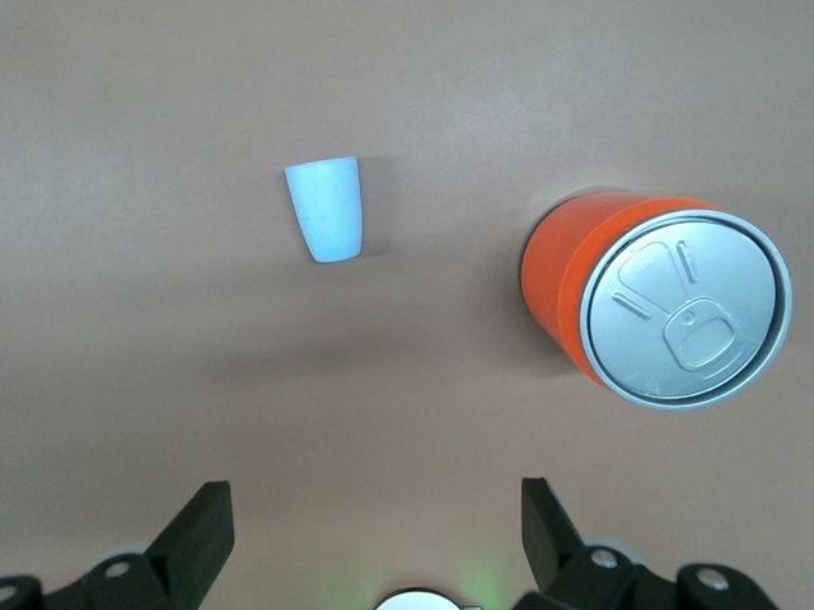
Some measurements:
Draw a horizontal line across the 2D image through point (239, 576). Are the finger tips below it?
No.
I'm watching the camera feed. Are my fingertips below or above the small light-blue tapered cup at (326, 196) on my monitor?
The fingertips appear below the small light-blue tapered cup at (326, 196) in the photo.
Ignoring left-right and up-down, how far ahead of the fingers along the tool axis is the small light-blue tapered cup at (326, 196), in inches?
I'd say 13.7 in.
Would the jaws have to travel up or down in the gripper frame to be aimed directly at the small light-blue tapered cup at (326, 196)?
Move the gripper up.
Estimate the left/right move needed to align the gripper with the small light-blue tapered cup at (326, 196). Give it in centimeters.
Around 7.0 cm to the left.
